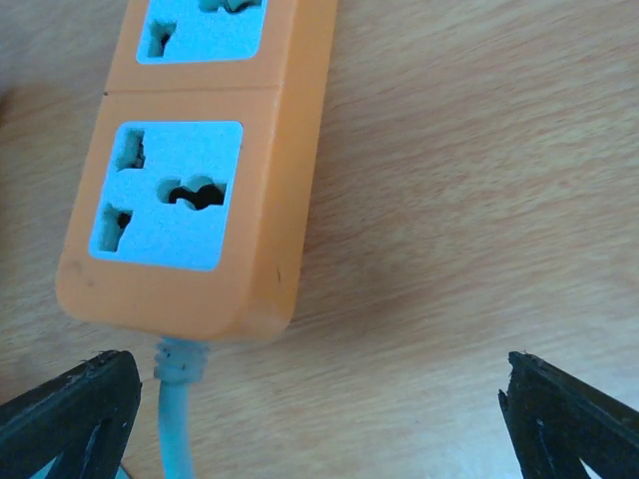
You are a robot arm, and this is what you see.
Measured in 3D, the distance from the spot at (387,44) to the spot at (145,299) is 0.115 meters.
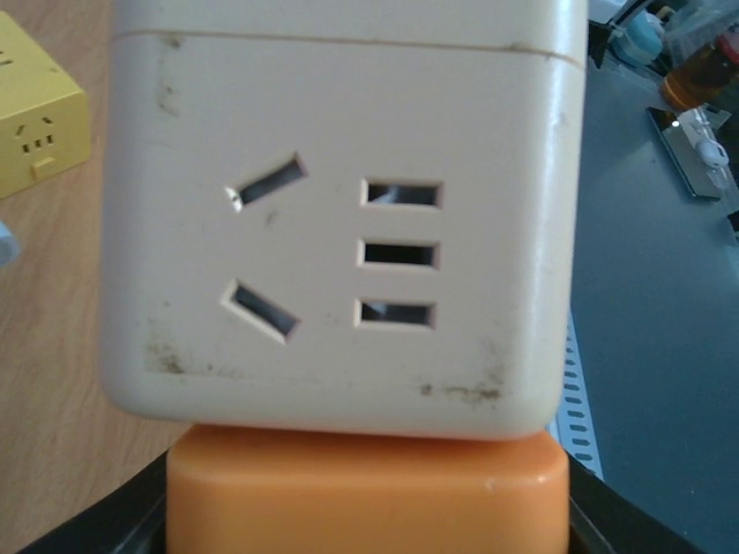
Measured in 3D, the distance from the spot at (253,488) to the spot at (50,499) is 0.218 meters.
